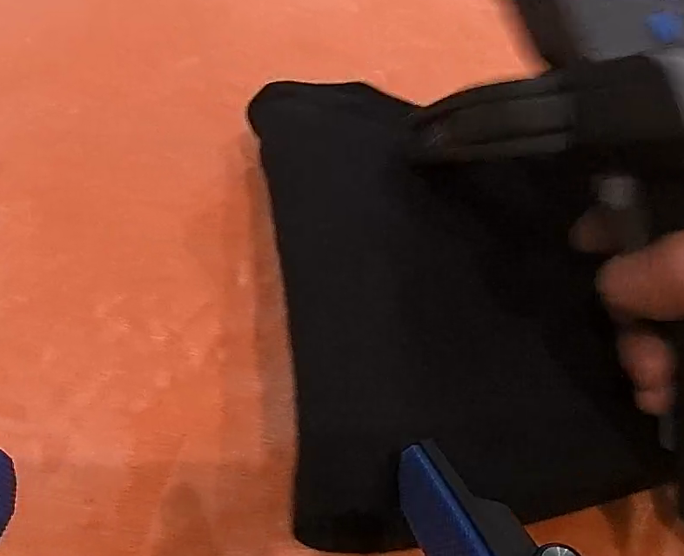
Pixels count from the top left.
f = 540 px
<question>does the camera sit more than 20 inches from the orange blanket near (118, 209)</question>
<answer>No.</answer>
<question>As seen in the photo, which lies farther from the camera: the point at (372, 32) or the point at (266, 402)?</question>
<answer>The point at (372, 32).</answer>
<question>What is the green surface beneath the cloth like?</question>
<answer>It's orange, not green</answer>
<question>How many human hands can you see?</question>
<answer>One</answer>
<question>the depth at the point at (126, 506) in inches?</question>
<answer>6.6 inches.</answer>
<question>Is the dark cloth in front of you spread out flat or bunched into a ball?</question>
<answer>Mostly spread flat</answer>
